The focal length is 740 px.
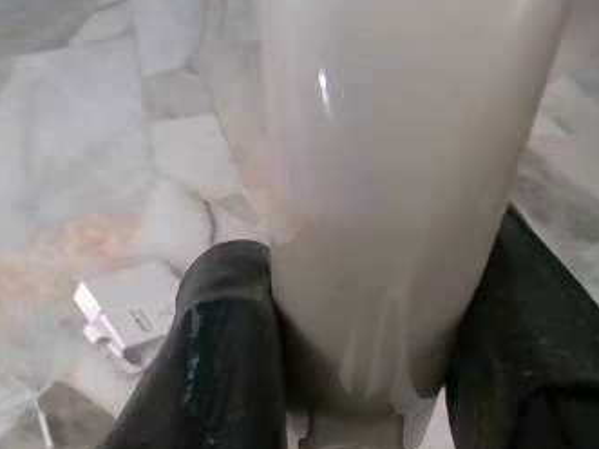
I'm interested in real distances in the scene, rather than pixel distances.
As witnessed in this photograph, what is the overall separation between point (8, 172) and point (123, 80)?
259 mm

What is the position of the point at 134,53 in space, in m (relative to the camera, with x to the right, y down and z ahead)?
(-0.288, -0.296, 1.312)

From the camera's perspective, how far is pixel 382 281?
6.8cm

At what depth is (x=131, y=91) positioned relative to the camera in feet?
4.089

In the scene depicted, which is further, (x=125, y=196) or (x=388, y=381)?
(x=125, y=196)

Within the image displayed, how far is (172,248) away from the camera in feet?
3.352

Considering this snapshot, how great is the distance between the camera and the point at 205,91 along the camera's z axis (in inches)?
48.82

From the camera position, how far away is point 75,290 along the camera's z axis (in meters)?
0.980

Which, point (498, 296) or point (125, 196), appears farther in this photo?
point (125, 196)

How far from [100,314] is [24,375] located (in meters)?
0.137

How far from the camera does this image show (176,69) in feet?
4.194

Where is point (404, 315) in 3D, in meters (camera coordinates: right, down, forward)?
(0.010, 0.009, 0.070)

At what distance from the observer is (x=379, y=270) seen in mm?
67

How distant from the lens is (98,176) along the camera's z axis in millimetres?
1118

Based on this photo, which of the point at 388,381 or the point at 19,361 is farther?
the point at 19,361

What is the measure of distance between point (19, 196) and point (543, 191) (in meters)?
0.768

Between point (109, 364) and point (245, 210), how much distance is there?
297 mm
